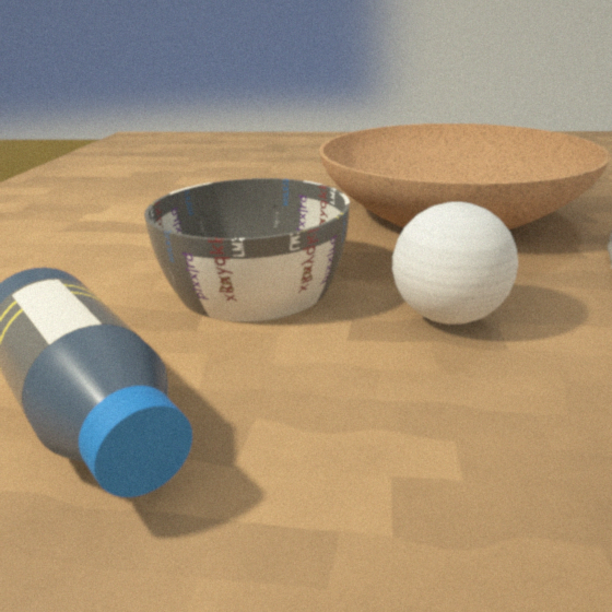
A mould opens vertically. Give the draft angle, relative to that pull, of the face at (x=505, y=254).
about 26°
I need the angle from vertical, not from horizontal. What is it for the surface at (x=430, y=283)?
about 1°
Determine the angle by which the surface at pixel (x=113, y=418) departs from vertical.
about 66°
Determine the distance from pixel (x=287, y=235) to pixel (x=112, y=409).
about 12.2 cm
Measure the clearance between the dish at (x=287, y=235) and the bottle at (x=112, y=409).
about 3.9 cm
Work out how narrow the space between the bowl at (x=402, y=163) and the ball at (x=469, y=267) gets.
about 4.0 cm
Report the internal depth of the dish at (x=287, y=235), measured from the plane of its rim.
about 4.5 cm
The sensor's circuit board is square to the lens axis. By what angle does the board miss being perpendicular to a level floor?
about 27°
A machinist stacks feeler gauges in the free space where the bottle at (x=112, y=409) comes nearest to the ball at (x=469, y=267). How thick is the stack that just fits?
about 11.5 cm
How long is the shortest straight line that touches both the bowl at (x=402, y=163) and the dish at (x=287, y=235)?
about 3.0 cm
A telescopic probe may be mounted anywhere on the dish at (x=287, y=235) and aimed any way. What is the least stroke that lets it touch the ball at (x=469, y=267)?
about 2.7 cm
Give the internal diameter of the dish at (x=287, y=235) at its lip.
about 10.2 cm
